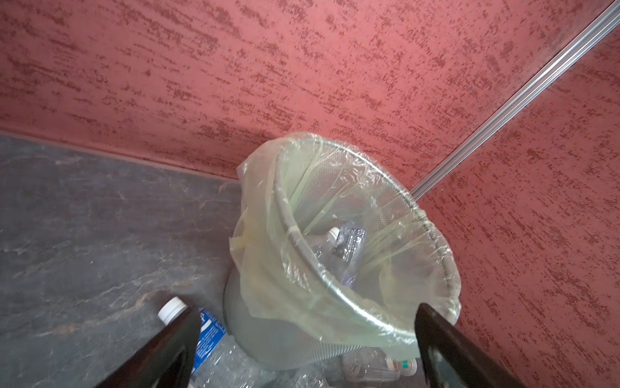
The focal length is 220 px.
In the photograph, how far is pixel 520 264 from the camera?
61.0 cm

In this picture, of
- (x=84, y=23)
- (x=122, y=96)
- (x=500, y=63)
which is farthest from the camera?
(x=500, y=63)

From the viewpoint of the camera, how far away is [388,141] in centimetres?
65.2

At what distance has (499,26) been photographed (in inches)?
18.82

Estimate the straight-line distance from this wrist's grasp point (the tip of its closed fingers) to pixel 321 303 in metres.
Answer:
0.093

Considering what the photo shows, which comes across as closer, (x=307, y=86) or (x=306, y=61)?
(x=306, y=61)

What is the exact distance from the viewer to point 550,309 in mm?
551

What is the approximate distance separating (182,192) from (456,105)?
748 millimetres

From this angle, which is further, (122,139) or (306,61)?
(122,139)

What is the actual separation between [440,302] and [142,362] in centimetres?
26.7

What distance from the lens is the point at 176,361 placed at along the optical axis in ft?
0.259

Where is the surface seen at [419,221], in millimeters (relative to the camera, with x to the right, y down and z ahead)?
(175, 42, 340)

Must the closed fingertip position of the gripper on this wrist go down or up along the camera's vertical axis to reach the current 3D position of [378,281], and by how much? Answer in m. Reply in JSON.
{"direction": "down", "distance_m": 0.088}

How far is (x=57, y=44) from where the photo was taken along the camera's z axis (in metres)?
0.332

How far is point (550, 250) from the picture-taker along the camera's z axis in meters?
0.567

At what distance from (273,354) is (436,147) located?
73.5cm

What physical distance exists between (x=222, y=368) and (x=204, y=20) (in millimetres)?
510

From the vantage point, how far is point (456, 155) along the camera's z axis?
77.2 cm

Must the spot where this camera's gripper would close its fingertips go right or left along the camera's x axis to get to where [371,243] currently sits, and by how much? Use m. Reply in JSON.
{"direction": "right", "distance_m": 0.117}

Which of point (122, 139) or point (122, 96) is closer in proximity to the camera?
point (122, 96)

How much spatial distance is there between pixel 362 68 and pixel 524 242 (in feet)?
2.092

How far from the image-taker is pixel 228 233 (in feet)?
1.562

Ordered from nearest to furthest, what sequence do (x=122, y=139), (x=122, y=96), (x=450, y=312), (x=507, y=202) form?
1. (x=450, y=312)
2. (x=122, y=96)
3. (x=122, y=139)
4. (x=507, y=202)

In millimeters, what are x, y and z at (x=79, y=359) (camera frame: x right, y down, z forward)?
(-280, 191, 266)

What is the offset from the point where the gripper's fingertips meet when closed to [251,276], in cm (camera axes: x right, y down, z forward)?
(-5.2, 2.4, 11.3)

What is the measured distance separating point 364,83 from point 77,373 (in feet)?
2.093

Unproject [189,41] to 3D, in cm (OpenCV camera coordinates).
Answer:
(-19.9, -23.7, 36.6)
